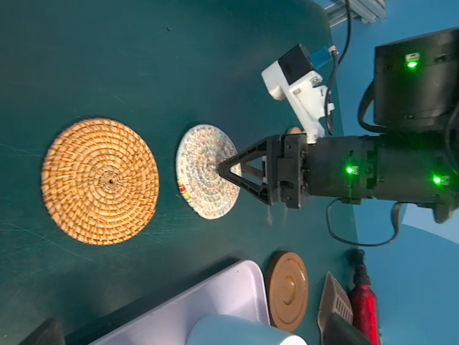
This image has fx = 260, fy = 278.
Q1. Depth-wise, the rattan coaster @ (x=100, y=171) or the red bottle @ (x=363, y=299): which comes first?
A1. rattan coaster

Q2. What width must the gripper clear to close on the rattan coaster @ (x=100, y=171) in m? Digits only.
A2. 0.102

